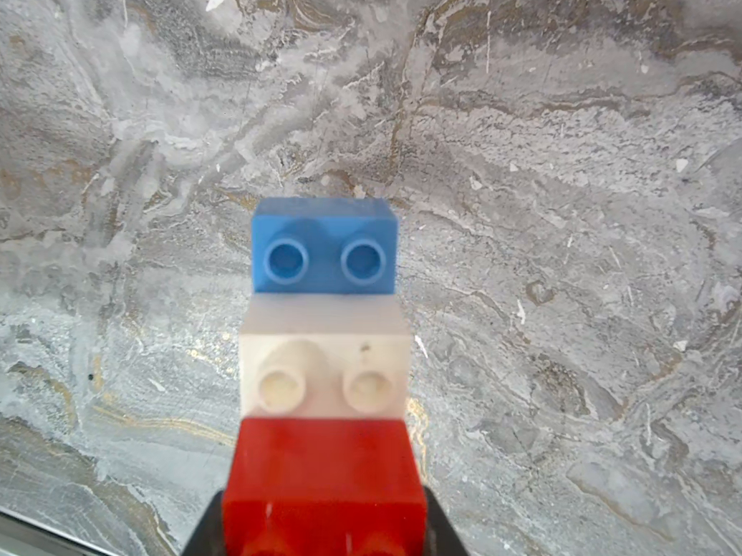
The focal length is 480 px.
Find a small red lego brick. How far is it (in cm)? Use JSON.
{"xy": [321, 495], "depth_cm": 7.4}
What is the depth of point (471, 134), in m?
0.243
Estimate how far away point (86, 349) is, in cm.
29.4
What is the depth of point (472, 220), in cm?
25.1
